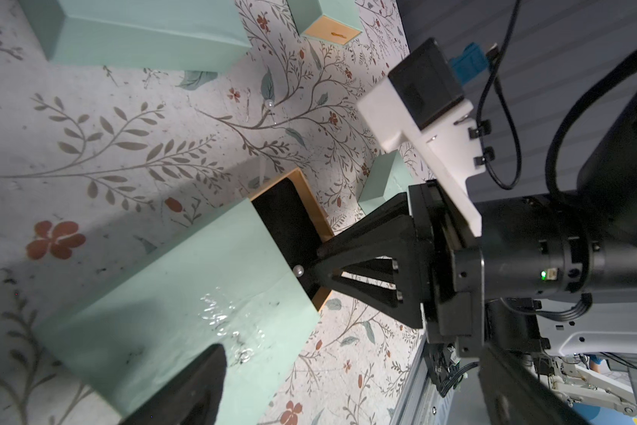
Lining my fingers up with the box at pixel (324, 10) takes a sideways move of 1in to the left.
The along-axis distance from the fingertips to the box at pixel (324, 10) works out to 10in.
